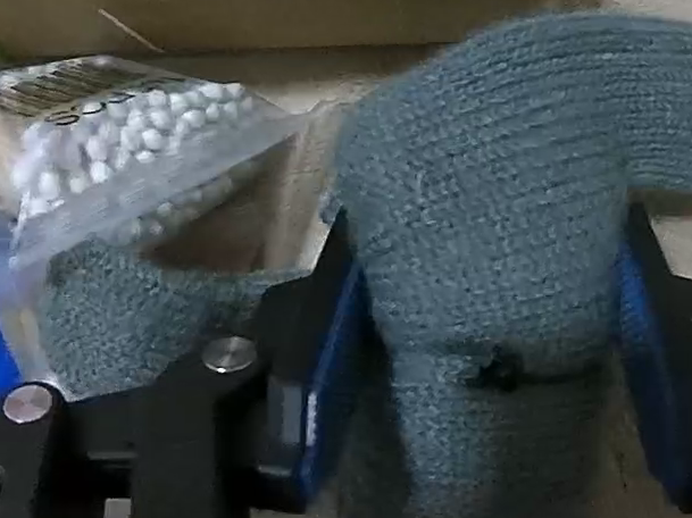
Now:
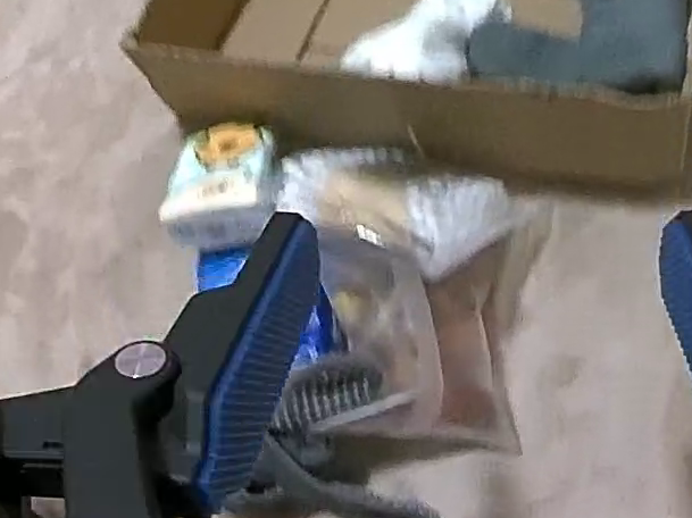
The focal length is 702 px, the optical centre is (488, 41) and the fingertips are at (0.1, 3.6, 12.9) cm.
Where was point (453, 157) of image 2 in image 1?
[194, 46]
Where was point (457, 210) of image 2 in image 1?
[120, 146]
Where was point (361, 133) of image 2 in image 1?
[69, 34]
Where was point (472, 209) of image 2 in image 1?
[157, 138]
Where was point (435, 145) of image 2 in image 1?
[163, 31]
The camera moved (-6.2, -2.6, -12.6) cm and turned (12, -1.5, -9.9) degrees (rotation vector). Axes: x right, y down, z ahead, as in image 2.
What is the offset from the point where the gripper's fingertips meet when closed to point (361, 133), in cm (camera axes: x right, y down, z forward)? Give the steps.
In image 1: (69, 34)
Lens distortion: too large to triangulate
Depth by eye: about 30.0 cm
Right of the camera = (x - centre x) * depth / focal length = (361 - 488) * 30.0 / 702 = -5.4 cm
Down from the camera = (y - centre y) * depth / focal length = (133 - 41) * 30.0 / 702 = 3.9 cm
Offset = (right, down, depth) - fingertips = (-5.4, 3.9, 30.0) - (0.1, 3.6, 12.9) = (-5.5, 0.3, 17.1) cm
Would the fingertips close on that exact spot? no
